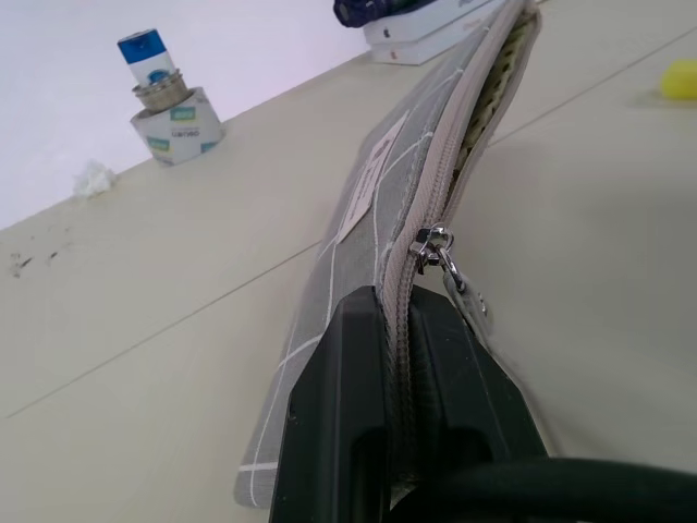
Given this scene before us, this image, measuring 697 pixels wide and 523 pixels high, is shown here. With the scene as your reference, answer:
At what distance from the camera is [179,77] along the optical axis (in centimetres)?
47.6

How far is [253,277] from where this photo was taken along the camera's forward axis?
0.867 ft

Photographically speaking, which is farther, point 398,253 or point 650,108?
point 650,108

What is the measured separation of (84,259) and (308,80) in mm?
389

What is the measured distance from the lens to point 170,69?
465 mm

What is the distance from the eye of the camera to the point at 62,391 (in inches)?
9.21

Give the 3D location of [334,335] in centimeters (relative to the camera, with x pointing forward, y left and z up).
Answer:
(7.1, 0.2, -1.2)

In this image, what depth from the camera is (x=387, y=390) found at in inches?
2.47

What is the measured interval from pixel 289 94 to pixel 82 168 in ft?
0.932

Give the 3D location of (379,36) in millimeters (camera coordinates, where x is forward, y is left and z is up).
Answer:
(508, -37, 271)

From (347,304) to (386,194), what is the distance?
0.150ft

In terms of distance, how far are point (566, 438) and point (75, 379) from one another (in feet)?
0.803

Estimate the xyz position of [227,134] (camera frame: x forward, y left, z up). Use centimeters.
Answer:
(52.8, 14.9, 15.9)

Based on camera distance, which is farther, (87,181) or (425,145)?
(87,181)

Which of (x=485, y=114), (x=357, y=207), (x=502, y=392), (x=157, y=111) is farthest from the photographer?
(x=157, y=111)

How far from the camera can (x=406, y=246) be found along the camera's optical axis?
0.087m

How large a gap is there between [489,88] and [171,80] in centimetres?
45.0

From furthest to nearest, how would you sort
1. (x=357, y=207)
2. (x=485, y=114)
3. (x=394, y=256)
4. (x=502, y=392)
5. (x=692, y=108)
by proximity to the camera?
1. (x=692, y=108)
2. (x=357, y=207)
3. (x=485, y=114)
4. (x=394, y=256)
5. (x=502, y=392)

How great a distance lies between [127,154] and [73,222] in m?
0.132

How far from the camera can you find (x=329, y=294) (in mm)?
127

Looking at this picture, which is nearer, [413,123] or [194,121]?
[413,123]

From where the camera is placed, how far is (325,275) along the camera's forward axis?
145 mm

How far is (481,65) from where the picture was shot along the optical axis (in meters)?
0.113
